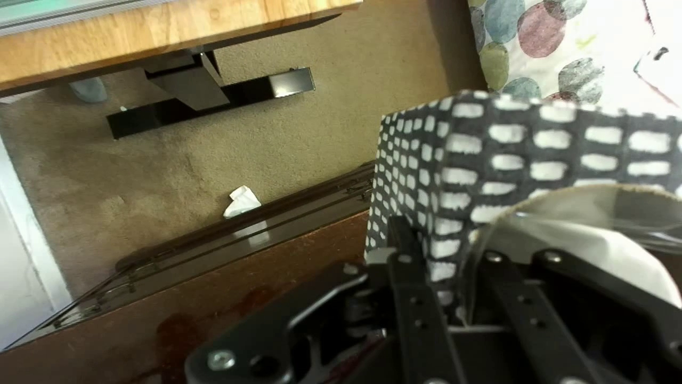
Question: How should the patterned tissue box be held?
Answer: Gently, without crushing its sides.

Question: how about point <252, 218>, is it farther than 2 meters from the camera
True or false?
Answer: false

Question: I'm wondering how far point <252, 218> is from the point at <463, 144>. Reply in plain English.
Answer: The estimated distance from point <252, 218> to the point at <463, 144> is 1.160 meters.

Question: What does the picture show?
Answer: A black gripper is at a black-and-white patterned tissue box above a dark wooden surface, with a beige carpet and a crumpled white scrap beyond it.

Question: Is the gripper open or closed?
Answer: Partly open, around the box's edge.

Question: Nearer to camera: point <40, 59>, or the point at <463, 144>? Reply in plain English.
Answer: Of point <40, 59> and the point at <463, 144>, the camera is closer to the point at <463, 144>.

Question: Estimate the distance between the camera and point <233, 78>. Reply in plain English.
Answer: Point <233, 78> lies at roughly 1.295 meters from the camera.

